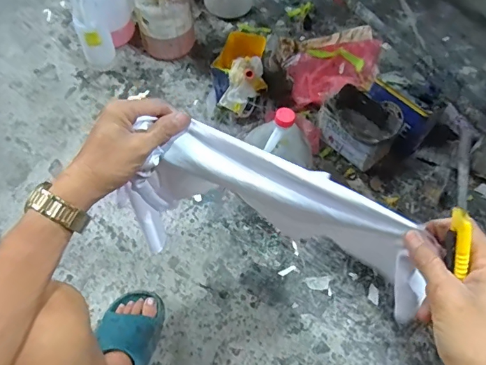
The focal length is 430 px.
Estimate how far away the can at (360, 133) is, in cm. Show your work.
Edge pixels: (324, 103), (387, 152)
Actual size ≈ 19.9 cm
Apparent size = √((387 - 324)² + (152 - 103)²) = 80 px
Depth = focal length · actual size / apparent size = 430 · 19.9 / 80 = 107.0 cm
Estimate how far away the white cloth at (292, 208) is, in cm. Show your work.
Edge pixels: (125, 190), (424, 277)
Actual size ≈ 31.5 cm
Apparent size = √((424 - 125)² + (277 - 190)²) = 311 px
Depth = focal length · actual size / apparent size = 430 · 31.5 / 311 = 43.6 cm
